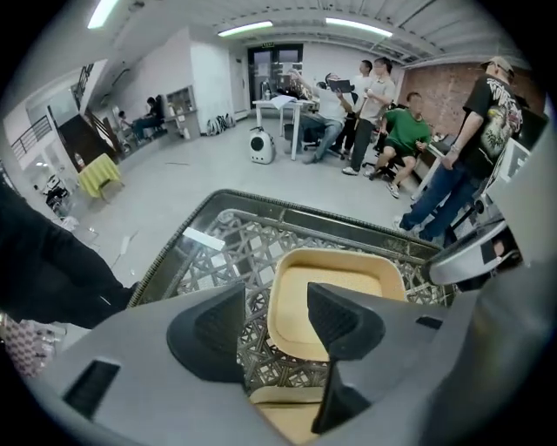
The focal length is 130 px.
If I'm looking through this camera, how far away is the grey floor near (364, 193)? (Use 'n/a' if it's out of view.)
4.5 ft
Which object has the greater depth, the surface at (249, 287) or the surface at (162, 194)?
the surface at (162, 194)
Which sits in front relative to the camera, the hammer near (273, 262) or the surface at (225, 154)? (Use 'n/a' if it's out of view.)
n/a
